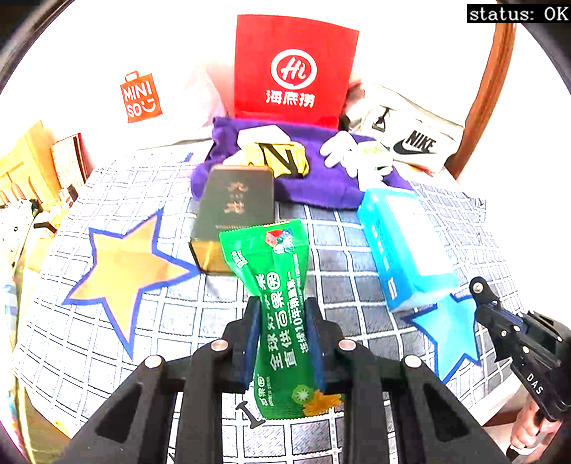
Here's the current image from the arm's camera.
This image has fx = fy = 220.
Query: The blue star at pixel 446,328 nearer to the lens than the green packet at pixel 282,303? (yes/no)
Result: No
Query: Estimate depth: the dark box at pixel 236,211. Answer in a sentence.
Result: Seen from the camera, the dark box at pixel 236,211 lies at a depth of 20.3 centimeters.
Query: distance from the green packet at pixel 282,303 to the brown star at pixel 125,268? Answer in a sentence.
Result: The direct distance between the green packet at pixel 282,303 and the brown star at pixel 125,268 works out to 21.1 centimeters.
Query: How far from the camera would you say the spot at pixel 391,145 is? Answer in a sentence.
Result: Measured from the camera, the spot at pixel 391,145 is 41.8 centimeters away.
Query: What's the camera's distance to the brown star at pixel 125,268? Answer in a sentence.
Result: The brown star at pixel 125,268 is at a depth of 21.4 centimeters.
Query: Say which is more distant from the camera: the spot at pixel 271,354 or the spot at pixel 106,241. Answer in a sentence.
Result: Of the spot at pixel 271,354 and the spot at pixel 106,241, the one sitting further away is the spot at pixel 106,241.
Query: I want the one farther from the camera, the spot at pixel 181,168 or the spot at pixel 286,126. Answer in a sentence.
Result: Looking at the spot at pixel 181,168 and the spot at pixel 286,126, the one further back is the spot at pixel 286,126.
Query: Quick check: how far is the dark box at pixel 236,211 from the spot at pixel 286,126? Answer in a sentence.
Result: The vector from the dark box at pixel 236,211 to the spot at pixel 286,126 has a length of 29.4 centimeters.
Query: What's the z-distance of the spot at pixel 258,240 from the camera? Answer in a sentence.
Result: The camera sees the spot at pixel 258,240 at a depth of 13.5 centimeters.
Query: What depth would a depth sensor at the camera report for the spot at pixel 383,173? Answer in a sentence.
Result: From the viewpoint of this photo, the spot at pixel 383,173 is 31.5 centimeters away.
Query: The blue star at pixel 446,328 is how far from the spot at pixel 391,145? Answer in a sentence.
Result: Measured in 3D, the distance from the spot at pixel 391,145 to the blue star at pixel 446,328 is 39.8 centimeters.
